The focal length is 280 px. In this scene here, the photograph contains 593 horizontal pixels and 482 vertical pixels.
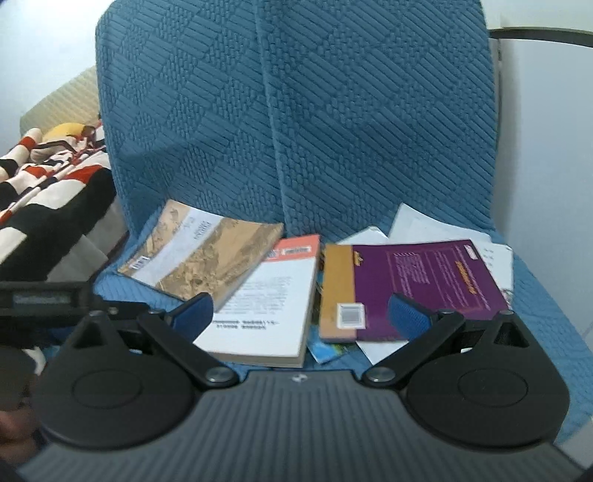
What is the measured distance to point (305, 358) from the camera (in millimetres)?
258

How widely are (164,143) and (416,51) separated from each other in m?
0.435

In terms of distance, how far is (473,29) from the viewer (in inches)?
10.69

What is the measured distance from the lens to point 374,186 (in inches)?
16.15

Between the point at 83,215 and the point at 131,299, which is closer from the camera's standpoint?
the point at 131,299

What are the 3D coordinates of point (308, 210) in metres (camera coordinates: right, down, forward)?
(0.012, -0.029, 0.411)

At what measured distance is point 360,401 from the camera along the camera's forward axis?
0.047 m

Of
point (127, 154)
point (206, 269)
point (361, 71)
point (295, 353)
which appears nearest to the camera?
point (295, 353)

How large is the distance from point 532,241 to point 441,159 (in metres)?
0.250

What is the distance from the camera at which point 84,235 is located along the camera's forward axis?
39.7cm

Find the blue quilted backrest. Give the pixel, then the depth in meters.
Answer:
[296,111], 0.351 meters

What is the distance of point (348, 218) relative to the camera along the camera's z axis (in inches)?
16.64

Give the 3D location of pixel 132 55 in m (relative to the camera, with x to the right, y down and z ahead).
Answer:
(-0.308, -0.319, 0.357)

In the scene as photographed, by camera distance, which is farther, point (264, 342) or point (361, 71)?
point (361, 71)

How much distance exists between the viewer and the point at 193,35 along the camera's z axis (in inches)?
13.37

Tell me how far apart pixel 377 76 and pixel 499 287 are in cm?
32.4

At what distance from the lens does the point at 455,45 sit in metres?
0.292

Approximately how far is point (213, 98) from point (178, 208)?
225mm
